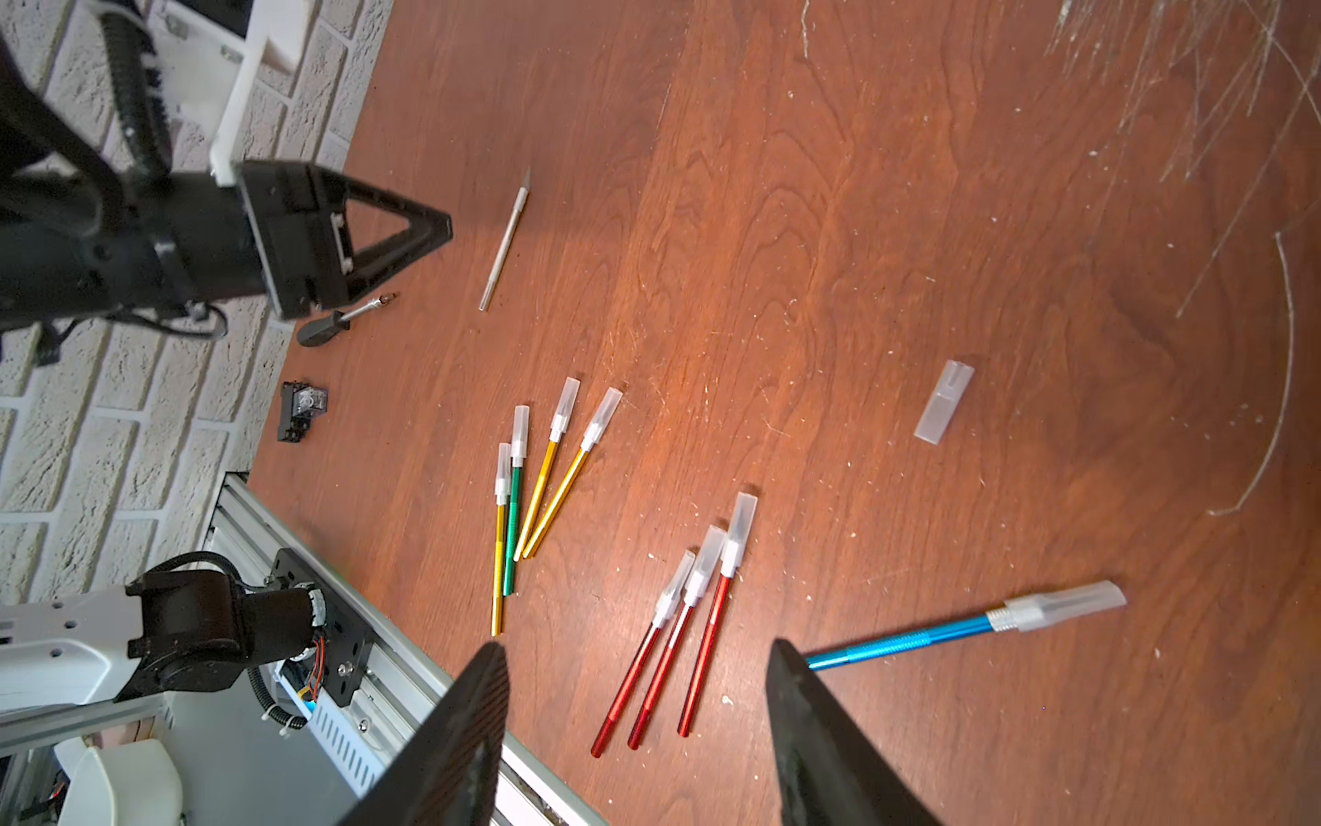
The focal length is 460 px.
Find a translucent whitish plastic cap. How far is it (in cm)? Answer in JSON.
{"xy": [612, 394], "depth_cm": 33.9}
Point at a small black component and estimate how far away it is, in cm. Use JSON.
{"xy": [305, 400], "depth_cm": 54.7}
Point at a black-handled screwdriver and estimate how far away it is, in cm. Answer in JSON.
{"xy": [318, 331], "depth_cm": 55.9}
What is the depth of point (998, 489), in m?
0.23
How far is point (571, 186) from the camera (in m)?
0.41
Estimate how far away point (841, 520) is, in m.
0.26
